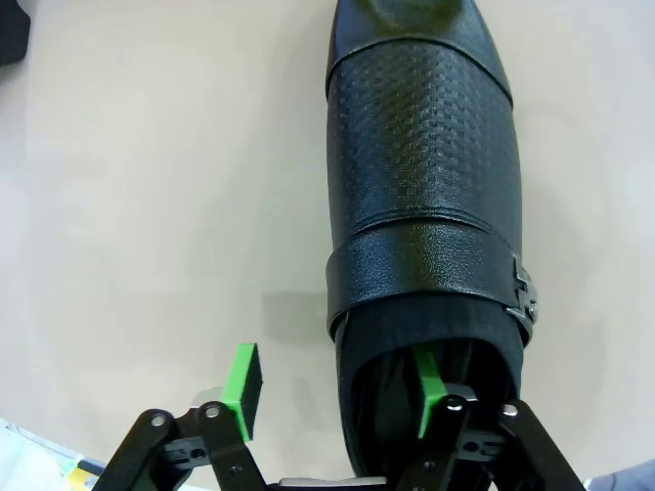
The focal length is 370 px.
From the viewpoint of this photo, the surface at [173, 297] is 213 mm away.
From the viewpoint of this photo, the surface at [49, 139] is 199 mm away.
From the viewpoint of this photo, the surface at [77, 169] is 201 mm away.
From the viewpoint of this photo, the surface at [64, 233] is 213 mm away.
From the viewpoint of this photo, the surface at [276, 299] is 205 mm away.
From the viewpoint of this photo, the surface at [252, 300] is 207 mm away.
The surface at [332, 44] sits 144 mm from the camera.
